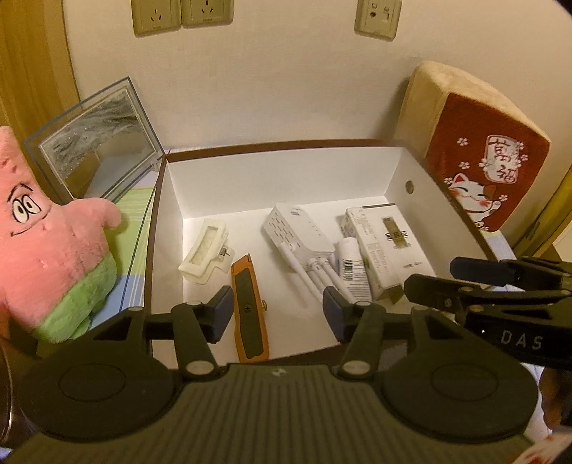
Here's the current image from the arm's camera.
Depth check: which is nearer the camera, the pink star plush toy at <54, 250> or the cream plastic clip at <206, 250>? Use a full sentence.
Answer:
Of the pink star plush toy at <54, 250> and the cream plastic clip at <206, 250>, the lower depth value goes to the pink star plush toy.
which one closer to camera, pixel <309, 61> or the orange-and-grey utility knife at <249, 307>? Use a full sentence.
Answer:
In the depth comparison of pixel <309, 61> and the orange-and-grey utility knife at <249, 307>, the closer one is the orange-and-grey utility knife at <249, 307>.
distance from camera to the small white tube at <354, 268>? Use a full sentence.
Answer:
The small white tube at <354, 268> sits 306 mm from the camera.
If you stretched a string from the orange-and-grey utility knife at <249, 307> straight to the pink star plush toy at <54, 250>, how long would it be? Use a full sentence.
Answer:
The orange-and-grey utility knife at <249, 307> and the pink star plush toy at <54, 250> are 214 mm apart.
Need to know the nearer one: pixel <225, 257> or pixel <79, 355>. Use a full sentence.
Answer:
Between pixel <225, 257> and pixel <79, 355>, the one closer to the camera is pixel <79, 355>.
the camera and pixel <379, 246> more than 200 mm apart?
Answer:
Yes
